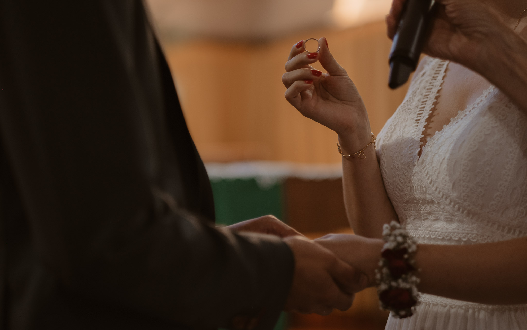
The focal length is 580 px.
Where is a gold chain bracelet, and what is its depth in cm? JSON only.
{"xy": [360, 151], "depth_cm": 89.4}
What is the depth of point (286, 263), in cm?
67.7
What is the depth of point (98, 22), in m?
0.612
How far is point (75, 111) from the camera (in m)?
0.608
